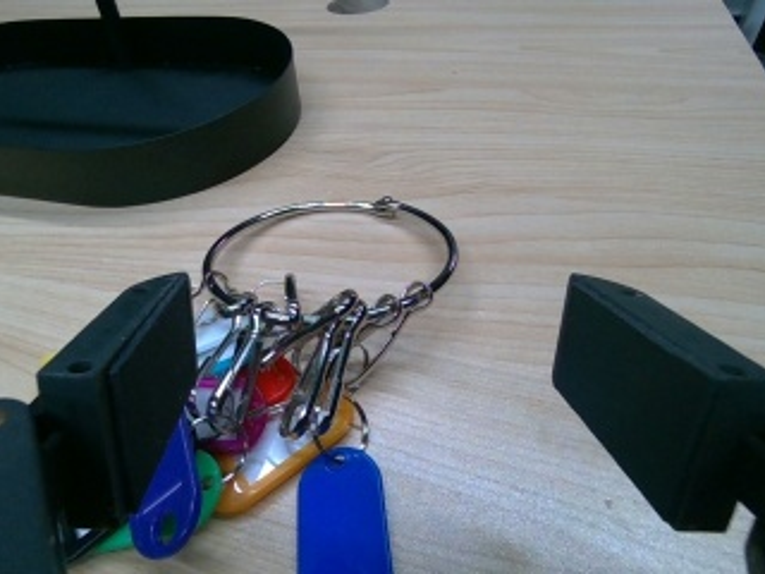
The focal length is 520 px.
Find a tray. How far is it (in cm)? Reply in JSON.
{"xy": [87, 113], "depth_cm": 31.4}
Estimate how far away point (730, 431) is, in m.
0.064
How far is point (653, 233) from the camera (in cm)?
18.8
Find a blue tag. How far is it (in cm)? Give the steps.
Position in the image: (343, 544)
Opposite edges: (300, 510), (383, 510)
Size in the image = 383 - 300 = 83 px
Real size ~ 2.0 cm
Distance from the camera = focal length * real size / size in the image = 520 * 2.0 / 83 = 12.5 cm
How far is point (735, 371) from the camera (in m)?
0.064
